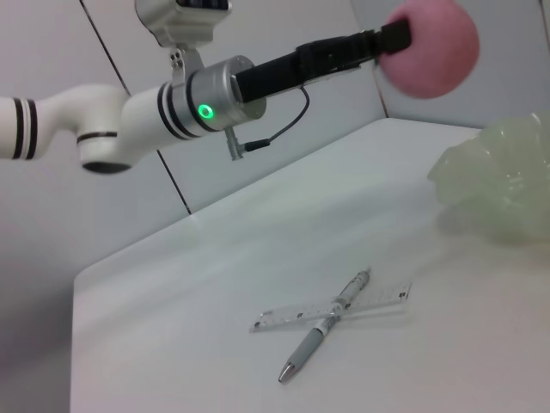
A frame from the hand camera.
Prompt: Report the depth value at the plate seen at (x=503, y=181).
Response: It's about 54.7 centimetres away.

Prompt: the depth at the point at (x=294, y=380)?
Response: It's 41.0 centimetres away.

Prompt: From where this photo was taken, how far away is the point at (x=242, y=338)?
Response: That's 49.0 centimetres.

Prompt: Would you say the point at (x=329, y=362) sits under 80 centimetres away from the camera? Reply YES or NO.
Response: YES

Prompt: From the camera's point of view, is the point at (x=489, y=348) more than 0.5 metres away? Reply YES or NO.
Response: NO

